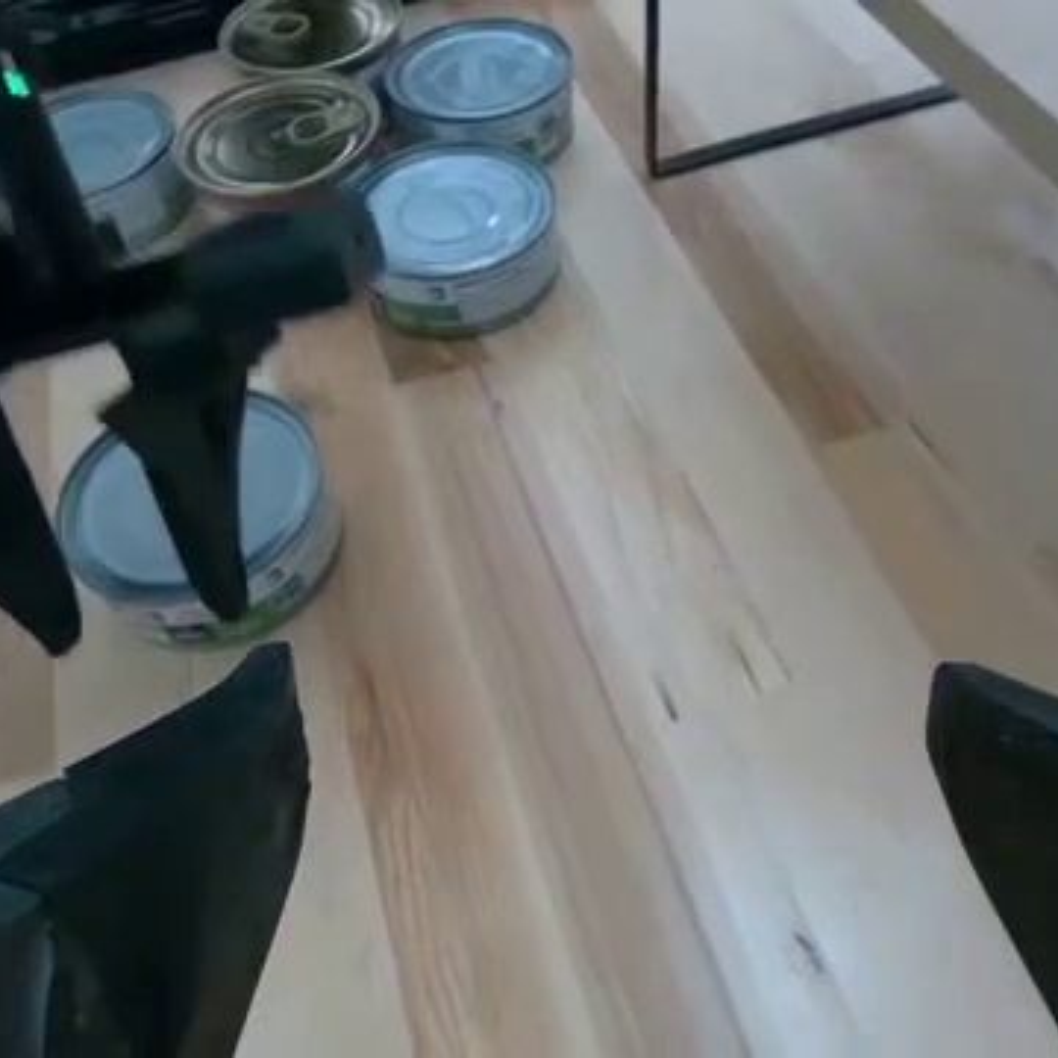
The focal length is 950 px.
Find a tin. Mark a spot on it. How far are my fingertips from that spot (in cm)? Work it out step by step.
Where the fingertips would meet: pixel (635, 700), depth ≈ 10.9 cm
Tin: pixel (480, 77), depth ≈ 42.8 cm
Ahead = object depth − fingertip depth = 42.8 − 10.9 = 31.9 cm
Right of the fingertips ≈ -3.9 cm
Down from the fingertips ≈ -22.7 cm
Distance = √(ahead² + right² + down²) = √(31.9² + (-3.9)² + (-22.7)²) = 39.3 cm
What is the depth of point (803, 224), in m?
0.405
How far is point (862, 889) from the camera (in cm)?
24.9
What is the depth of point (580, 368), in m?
0.366
